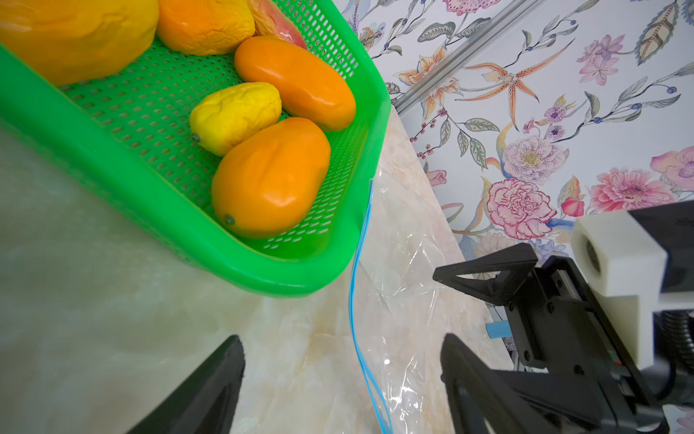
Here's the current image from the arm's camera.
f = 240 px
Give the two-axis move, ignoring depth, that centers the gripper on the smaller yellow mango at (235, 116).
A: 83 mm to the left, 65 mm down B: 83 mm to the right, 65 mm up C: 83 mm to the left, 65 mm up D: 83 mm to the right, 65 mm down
C: 83 mm to the left, 65 mm up
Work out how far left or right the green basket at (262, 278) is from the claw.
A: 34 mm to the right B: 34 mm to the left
B: 34 mm to the left
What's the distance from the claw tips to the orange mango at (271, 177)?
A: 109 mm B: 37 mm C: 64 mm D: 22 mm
A: 109 mm
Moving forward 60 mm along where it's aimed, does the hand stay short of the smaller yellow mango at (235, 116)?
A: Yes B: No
A: Yes
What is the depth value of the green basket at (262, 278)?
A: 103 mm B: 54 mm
A: 103 mm
